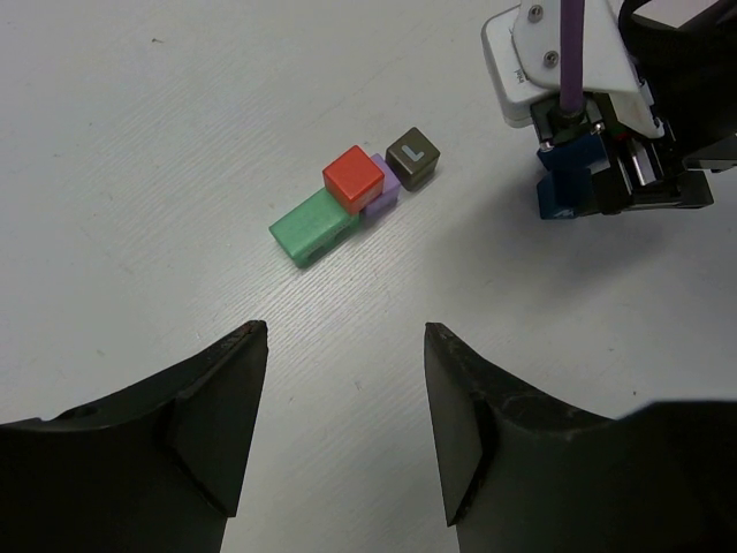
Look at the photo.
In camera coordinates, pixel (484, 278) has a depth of 34.0 cm.
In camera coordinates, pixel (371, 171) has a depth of 29.3 cm.
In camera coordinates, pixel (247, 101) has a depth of 36.6 cm.
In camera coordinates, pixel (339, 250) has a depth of 34.4 cm.
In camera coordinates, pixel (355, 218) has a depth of 33.0 cm.
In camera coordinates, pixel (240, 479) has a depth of 11.9 cm.
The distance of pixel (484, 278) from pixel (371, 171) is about 12.0 cm.
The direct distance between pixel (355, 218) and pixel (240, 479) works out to 23.5 cm.
